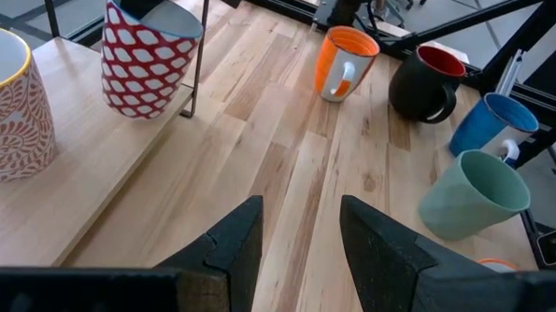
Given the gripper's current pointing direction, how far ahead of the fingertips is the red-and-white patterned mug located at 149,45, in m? 0.172 meters
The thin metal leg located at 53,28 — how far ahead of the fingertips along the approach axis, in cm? 32.1 centimeters
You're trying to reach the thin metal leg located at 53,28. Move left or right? left
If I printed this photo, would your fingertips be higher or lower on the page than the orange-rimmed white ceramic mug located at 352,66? lower
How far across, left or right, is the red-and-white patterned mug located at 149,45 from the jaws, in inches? 4.7 inches left
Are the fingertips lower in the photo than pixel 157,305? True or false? false
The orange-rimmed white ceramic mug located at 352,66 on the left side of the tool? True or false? false
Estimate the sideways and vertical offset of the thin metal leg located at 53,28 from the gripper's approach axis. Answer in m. 0.301 meters left / 0.079 meters up
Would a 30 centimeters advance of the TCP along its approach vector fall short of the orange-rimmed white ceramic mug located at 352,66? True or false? true
